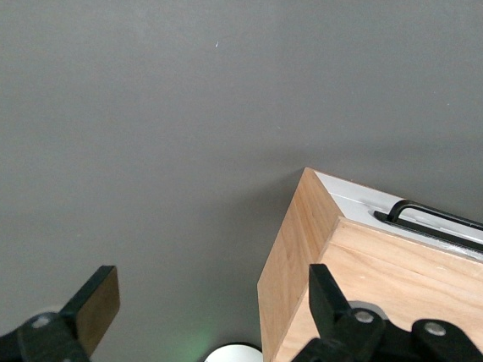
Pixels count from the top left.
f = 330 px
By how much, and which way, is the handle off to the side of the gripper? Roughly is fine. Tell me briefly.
It comes to 226 mm right.
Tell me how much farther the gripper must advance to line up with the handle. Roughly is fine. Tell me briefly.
256 mm in the pointing direction.
